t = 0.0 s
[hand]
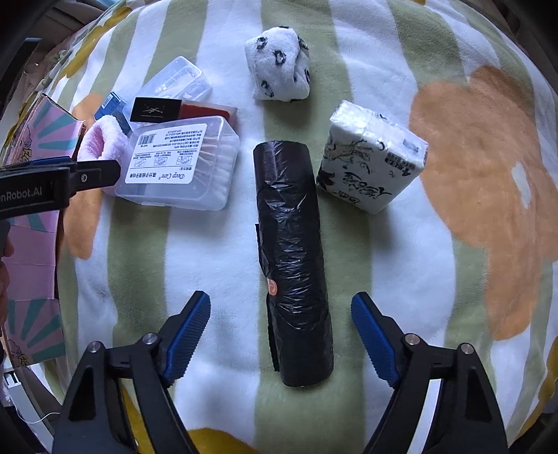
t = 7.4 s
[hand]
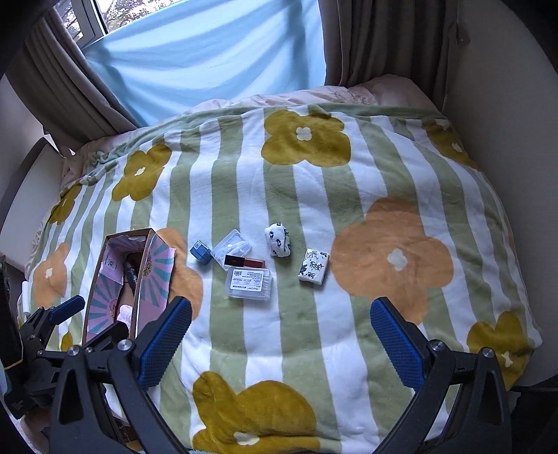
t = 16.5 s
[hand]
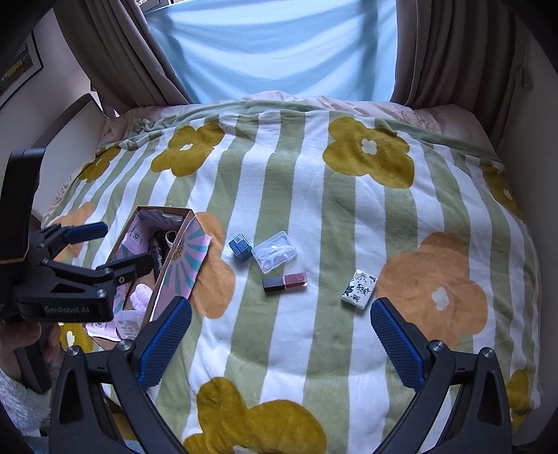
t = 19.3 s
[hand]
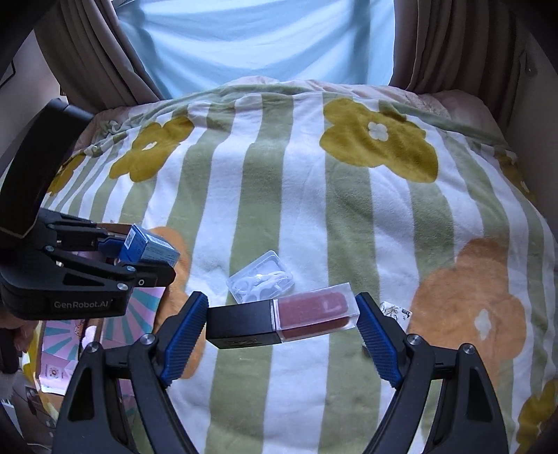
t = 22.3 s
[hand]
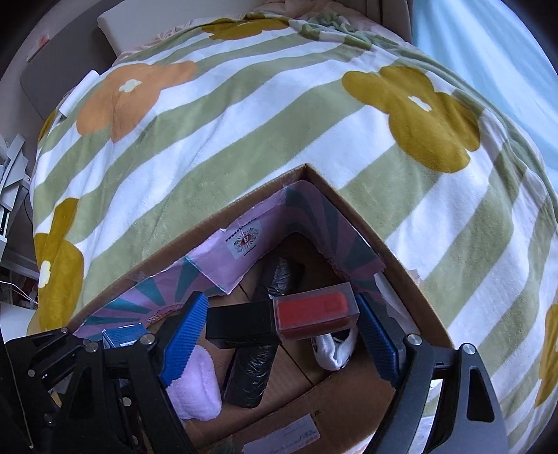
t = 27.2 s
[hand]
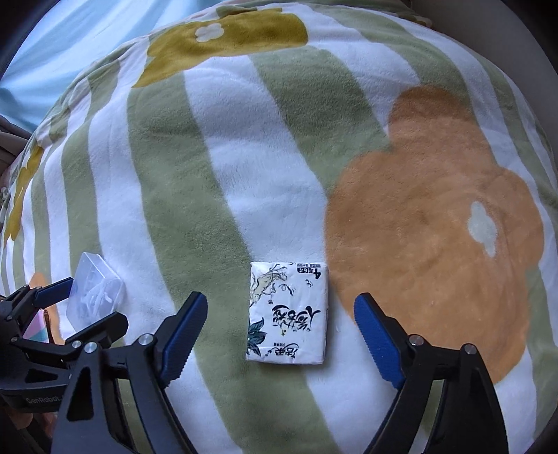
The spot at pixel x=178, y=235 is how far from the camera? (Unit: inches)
around 5.8 inches

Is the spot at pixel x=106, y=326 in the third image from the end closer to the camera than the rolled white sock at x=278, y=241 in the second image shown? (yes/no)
yes

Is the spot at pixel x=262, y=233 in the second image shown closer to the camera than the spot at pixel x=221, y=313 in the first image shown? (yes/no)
no

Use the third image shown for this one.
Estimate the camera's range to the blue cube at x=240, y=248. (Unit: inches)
around 16.5 inches

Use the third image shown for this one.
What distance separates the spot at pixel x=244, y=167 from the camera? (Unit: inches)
around 20.3 inches

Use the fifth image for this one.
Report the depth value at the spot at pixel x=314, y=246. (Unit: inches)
around 8.2 inches

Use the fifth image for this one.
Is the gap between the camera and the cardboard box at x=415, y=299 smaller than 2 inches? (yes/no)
no

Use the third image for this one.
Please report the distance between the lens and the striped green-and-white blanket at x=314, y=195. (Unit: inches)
around 18.0 inches

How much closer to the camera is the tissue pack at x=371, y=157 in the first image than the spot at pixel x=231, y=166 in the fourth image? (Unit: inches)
10.9 inches

